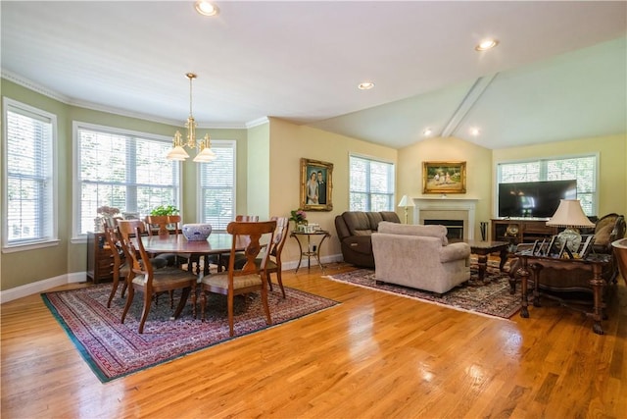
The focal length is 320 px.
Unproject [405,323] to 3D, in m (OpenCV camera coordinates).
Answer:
(0.86, 1.06, 2.95)

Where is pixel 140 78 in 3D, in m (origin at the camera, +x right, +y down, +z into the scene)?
(-1.97, -1.50, 3.59)

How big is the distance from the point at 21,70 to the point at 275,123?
3141 millimetres

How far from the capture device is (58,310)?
324cm

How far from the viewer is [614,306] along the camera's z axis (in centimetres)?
342

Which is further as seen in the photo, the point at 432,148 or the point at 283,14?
the point at 432,148

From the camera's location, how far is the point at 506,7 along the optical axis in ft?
7.38

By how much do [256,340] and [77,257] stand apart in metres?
3.47

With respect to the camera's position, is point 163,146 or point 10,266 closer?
point 10,266

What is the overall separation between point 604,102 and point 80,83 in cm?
782

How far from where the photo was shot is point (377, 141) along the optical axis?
23.5 ft

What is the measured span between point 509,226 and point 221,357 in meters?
6.80

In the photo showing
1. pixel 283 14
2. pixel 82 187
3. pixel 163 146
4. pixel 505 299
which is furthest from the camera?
pixel 163 146

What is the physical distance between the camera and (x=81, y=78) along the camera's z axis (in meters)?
3.61

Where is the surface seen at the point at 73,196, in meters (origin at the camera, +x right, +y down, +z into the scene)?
(-3.34, -0.18, 4.39)

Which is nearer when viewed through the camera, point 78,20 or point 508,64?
point 78,20

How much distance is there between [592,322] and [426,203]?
193 inches

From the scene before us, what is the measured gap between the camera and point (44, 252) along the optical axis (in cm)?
407

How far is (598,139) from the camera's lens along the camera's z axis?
6.21m

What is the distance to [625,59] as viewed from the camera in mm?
4301

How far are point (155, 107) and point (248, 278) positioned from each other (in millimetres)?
3300

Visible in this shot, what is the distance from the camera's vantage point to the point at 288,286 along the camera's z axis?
4.27 m

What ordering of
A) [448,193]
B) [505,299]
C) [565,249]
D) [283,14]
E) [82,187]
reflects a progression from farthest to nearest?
[448,193], [82,187], [505,299], [565,249], [283,14]
